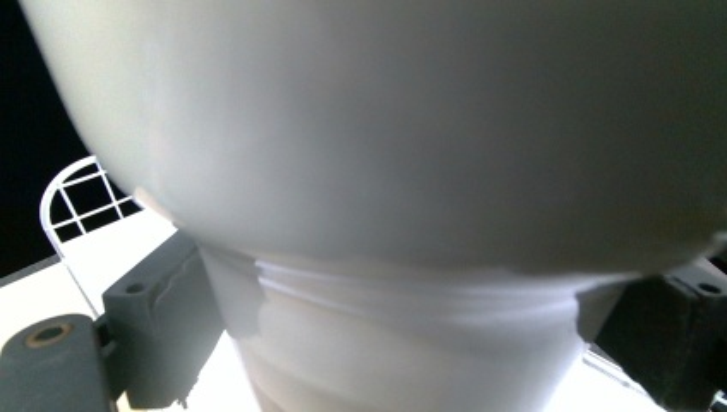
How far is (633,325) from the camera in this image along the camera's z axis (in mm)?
72

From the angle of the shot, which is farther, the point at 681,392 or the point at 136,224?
the point at 136,224

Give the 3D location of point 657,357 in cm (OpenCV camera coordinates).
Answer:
(5.5, 2.8, 6.8)

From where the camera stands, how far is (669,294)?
0.065 meters

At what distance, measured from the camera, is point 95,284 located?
0.724 feet

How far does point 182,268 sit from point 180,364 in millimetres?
19

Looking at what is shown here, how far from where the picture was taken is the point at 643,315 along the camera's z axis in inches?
2.74

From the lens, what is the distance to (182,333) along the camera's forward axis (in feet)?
0.235

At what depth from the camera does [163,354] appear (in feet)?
0.221

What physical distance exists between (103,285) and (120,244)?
0.040 m

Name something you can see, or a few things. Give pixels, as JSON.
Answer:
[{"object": "tumbler", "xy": [412, 170]}]

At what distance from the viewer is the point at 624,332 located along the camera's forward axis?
0.073 metres

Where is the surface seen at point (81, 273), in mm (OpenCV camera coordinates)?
(-173, 41, 228)

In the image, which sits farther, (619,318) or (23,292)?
(23,292)

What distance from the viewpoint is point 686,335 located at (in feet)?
0.208

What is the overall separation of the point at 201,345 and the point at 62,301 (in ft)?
1.754

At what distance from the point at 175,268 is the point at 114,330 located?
1.4 cm

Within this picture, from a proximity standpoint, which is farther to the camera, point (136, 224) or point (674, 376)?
point (136, 224)
